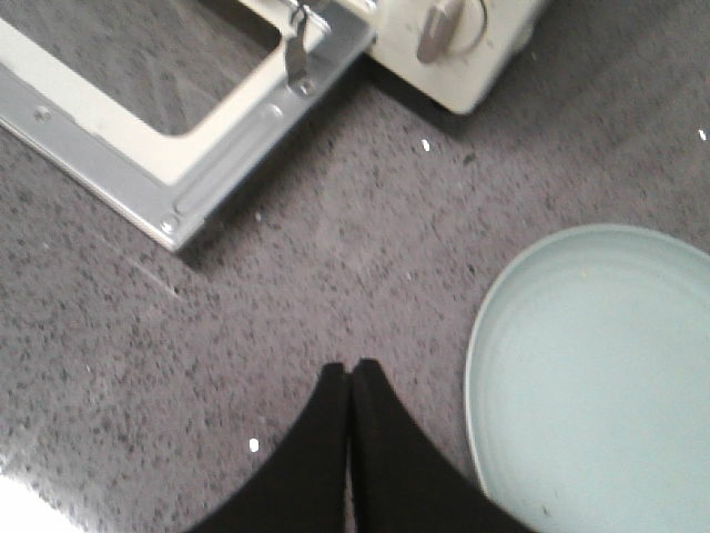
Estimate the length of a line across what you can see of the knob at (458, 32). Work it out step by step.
Real span ≈ 2.8 cm
Edge pixels: (422, 32), (482, 32)
Span in pixels = 482 − 422 = 60 px
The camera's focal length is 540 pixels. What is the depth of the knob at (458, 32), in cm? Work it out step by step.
Distance = focal length × real span / span in pixels = 540 × 2.8 / 60 = 25.2 cm
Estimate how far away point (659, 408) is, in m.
0.283
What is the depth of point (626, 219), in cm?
33.7
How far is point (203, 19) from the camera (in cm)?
32.5
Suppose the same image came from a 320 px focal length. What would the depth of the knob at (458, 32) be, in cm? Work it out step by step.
Distance = focal length × real span / span in pixels = 320 × 2.8 / 60 = 14.9 cm
